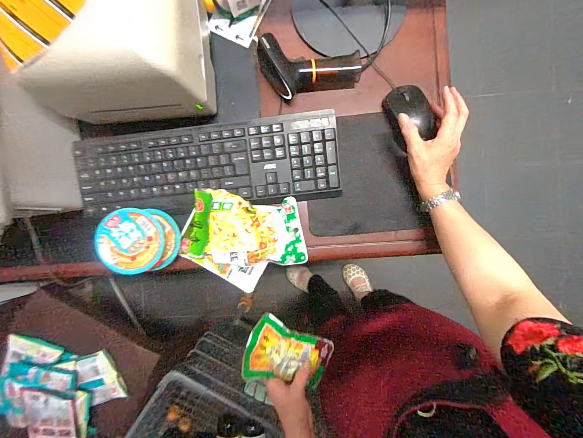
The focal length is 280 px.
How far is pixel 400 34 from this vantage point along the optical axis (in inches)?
18.53

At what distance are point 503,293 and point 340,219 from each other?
24.5 centimetres

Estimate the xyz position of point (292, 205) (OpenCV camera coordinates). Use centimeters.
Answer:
(0.2, -2.1, 46.2)

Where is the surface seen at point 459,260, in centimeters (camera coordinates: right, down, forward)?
(22.9, 5.6, 38.7)

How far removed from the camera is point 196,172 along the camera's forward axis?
1.508ft

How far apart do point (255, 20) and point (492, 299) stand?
54.8 cm

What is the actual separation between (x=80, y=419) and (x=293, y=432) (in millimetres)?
704

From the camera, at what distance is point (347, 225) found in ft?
1.622

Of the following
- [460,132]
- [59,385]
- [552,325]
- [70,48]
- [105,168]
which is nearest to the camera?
[552,325]

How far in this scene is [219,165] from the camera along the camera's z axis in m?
0.457

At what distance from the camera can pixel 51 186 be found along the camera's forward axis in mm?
457

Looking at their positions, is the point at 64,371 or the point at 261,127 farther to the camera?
the point at 64,371

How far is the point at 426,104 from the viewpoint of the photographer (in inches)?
17.32

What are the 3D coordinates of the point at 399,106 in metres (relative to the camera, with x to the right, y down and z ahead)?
(0.172, -0.178, 0.452)

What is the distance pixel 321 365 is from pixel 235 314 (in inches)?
27.76

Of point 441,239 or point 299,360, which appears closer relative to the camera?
point 441,239

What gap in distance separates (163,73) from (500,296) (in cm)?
48.8

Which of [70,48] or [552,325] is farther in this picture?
[70,48]

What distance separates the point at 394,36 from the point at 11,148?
0.597 meters

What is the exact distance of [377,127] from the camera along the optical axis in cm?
47.4

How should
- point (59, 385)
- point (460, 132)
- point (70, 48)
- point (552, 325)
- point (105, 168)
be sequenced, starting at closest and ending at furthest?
point (552, 325), point (70, 48), point (460, 132), point (105, 168), point (59, 385)

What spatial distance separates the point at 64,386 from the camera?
78.6 cm

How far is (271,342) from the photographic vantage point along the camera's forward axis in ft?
1.545
